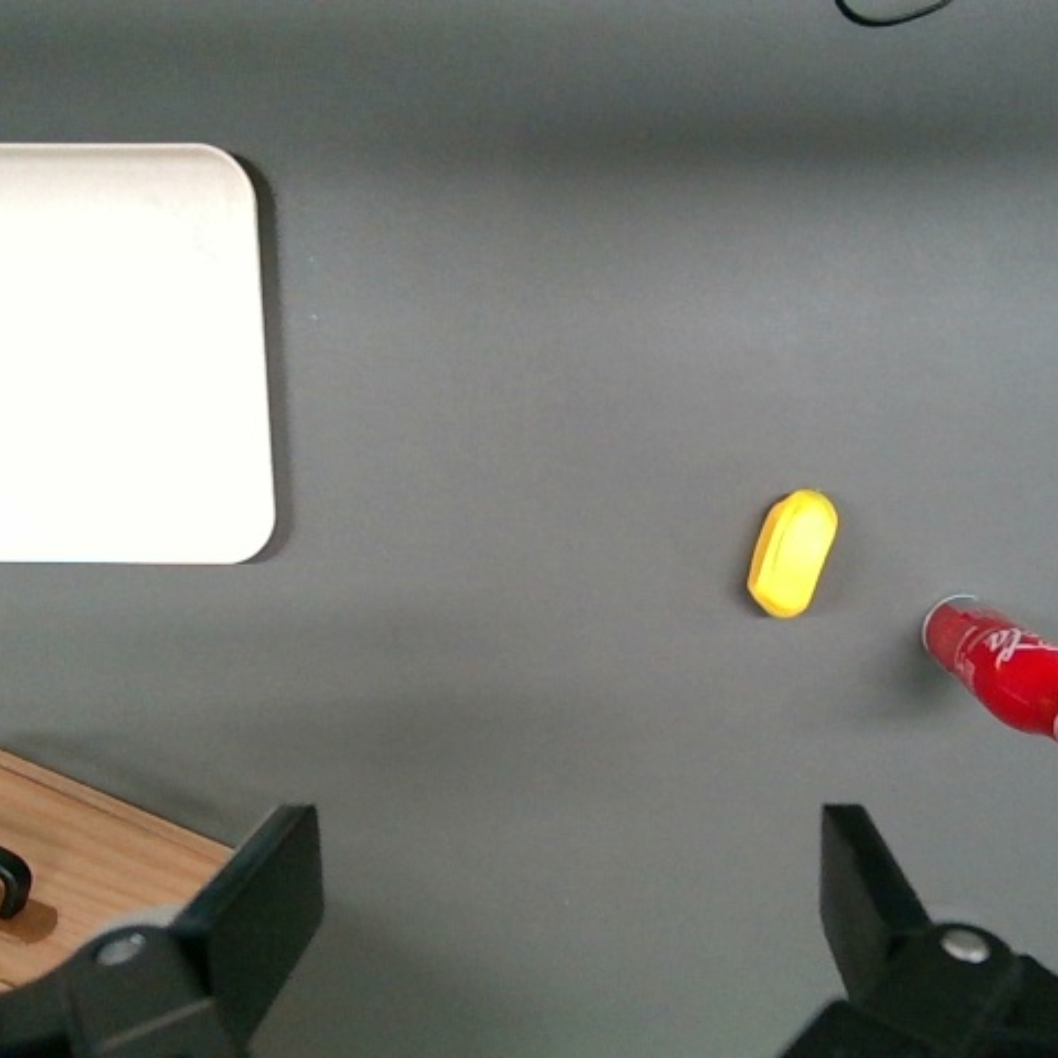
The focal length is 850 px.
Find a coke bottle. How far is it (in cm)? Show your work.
Position in the image: (1019, 682)
Opposite edges: (1003, 722), (1054, 645)
Apparent size = sqrt((1054 - 1003)^2 + (722 - 645)^2) = 92 px
Actual size ≈ 5.2 cm
Depth = focal length * actual size / apparent size = 850 * 5.2 / 92 = 48.0 cm
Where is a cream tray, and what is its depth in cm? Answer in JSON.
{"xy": [76, 353], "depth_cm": 54.8}
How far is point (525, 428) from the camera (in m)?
0.559
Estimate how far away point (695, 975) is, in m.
0.626
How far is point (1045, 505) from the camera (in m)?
0.570
